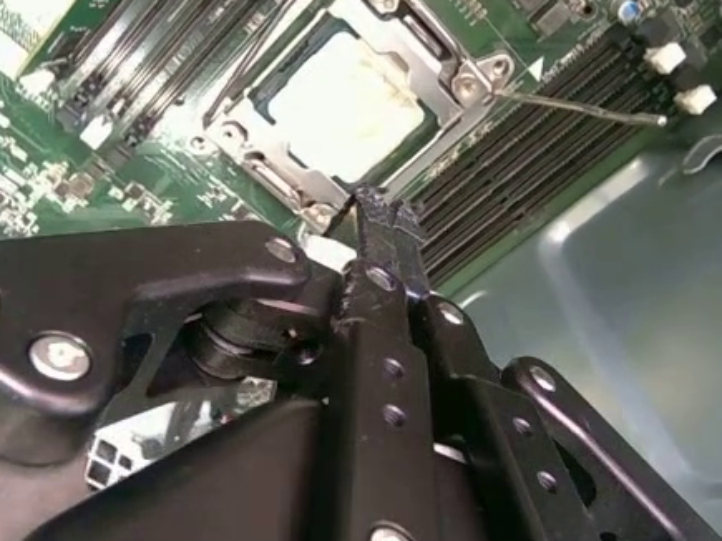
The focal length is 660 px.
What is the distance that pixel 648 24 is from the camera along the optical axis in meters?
0.209

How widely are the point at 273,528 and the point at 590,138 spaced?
0.212 meters

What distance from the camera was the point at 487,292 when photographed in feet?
0.877

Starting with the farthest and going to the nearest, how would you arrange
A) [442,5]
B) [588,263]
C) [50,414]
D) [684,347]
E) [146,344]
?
[588,263] → [442,5] → [684,347] → [146,344] → [50,414]

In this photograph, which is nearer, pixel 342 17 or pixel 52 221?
pixel 342 17

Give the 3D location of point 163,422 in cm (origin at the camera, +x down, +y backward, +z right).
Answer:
(7.8, -33.4, -10.2)

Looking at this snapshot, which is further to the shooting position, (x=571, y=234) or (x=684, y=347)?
(x=571, y=234)

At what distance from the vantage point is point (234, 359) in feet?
0.349

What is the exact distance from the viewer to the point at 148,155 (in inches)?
9.33

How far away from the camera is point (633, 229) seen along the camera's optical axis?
23.5 centimetres

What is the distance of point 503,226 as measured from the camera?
262mm

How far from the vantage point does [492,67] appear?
22.7 centimetres

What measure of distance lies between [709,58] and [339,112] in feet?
0.423

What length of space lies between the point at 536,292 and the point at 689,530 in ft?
0.506

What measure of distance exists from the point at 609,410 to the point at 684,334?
3.1 centimetres

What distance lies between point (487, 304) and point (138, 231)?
187 millimetres

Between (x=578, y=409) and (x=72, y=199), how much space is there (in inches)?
7.98

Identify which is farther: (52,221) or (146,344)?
(52,221)

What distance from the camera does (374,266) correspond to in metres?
0.130

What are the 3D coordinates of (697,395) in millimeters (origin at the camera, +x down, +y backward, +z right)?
(34, -180, 90)

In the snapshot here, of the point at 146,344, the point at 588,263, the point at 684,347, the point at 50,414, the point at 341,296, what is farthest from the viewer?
the point at 588,263

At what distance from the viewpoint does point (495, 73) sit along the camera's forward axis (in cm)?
22.8

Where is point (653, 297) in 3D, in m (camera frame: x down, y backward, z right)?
(0.009, -0.211, 0.091)
